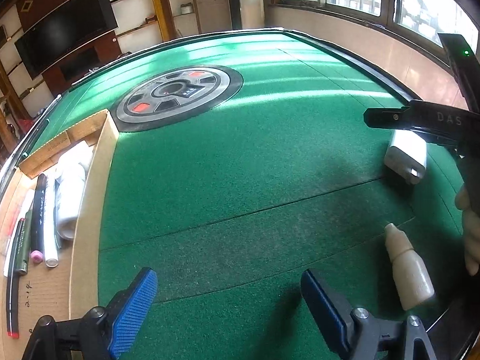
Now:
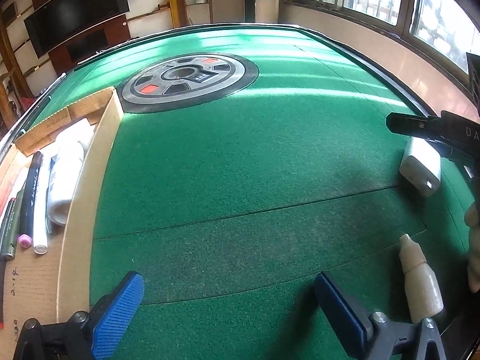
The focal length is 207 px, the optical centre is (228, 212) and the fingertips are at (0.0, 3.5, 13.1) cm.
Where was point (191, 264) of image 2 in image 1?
[185, 266]
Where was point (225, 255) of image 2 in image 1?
[214, 256]
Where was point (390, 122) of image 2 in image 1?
[367, 117]
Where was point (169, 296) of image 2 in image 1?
[168, 296]
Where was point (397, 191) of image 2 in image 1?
[382, 182]
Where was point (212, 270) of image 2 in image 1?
[204, 270]
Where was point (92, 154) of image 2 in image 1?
[93, 175]
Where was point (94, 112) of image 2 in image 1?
[92, 134]
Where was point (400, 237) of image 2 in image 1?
[385, 227]
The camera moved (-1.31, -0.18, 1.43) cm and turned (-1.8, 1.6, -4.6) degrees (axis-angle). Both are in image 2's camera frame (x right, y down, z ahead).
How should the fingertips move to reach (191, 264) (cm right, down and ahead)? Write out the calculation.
Same point in image 1: (185, 266)
Lens distortion: small
Without the rotation = (185, 266) rotated by (1.8, -1.6, 4.6) degrees = (175, 256)
Parallax in x = 175 - 191 = -16 px
Pixels from centre = 175 - 228 = -53 px
Depth = (focal length * move right - pixels from centre * move ahead) / parallax = (207 * (-1.31) - (-53) * 1.43) / (-16) = (-271.17 - (-75.79)) / (-16) = -195.38 / (-16) = 12.2 cm
Right of the camera = (x - centre x) * depth / focal length = (191 - 228) * 12.2 / 207 = -2.2 cm
Down from the camera = (y - centre y) * depth / focal length = (264 - 212) * 12.2 / 207 = 3.1 cm
From the fingertips = (right, down, depth) - fingertips = (-2.2, 3.1, 12.2) - (0.0, 3.5, 13.1) = (-2.2, -0.4, -0.9) cm
If I closed now, would that point be between the fingertips? maybe
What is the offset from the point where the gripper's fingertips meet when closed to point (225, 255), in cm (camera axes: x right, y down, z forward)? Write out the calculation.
Same point in image 1: (214, 256)
Lens distortion: small
Without the rotation = (214, 256) rotated by (1.8, -1.6, 4.6) degrees = (205, 248)
Parallax in x = 205 - 225 = -20 px
Pixels from centre = 205 - 228 = -23 px
Depth = (focal length * move right - pixels from centre * move ahead) / parallax = (207 * (-1.31) - (-23) * 1.43) / (-20) = (-271.17 - (-32.89)) / (-20) = -238.28 / (-20) = 11.9 cm
Right of the camera = (x - centre x) * depth / focal length = (225 - 228) * 11.9 / 207 = -0.2 cm
Down from the camera = (y - centre y) * depth / focal length = (255 - 212) * 11.9 / 207 = 2.5 cm
From the fingertips = (right, down, depth) - fingertips = (-0.2, 2.5, 11.9) - (0.0, 3.5, 13.1) = (-0.2, -1.0, -1.2) cm
If I closed now, would that point be between the fingertips? maybe
